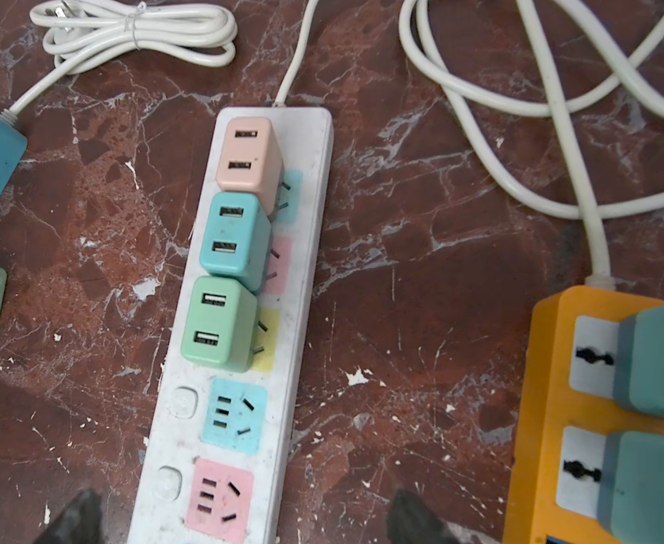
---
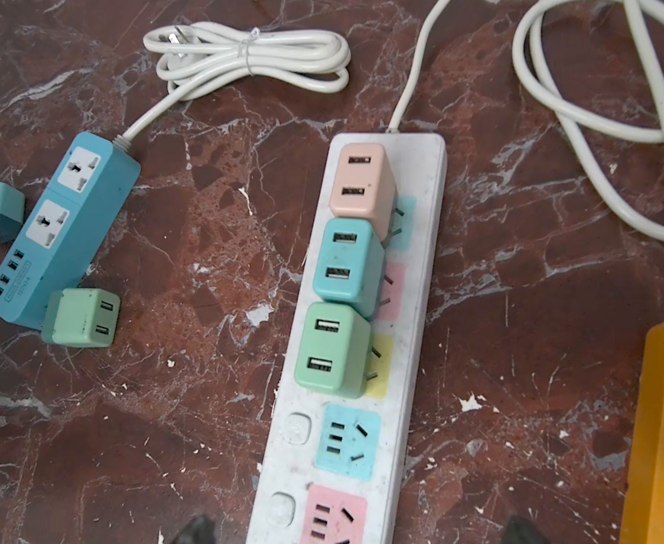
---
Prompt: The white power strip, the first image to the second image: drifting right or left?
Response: Right.

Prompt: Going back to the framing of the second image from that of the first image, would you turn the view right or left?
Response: Left.

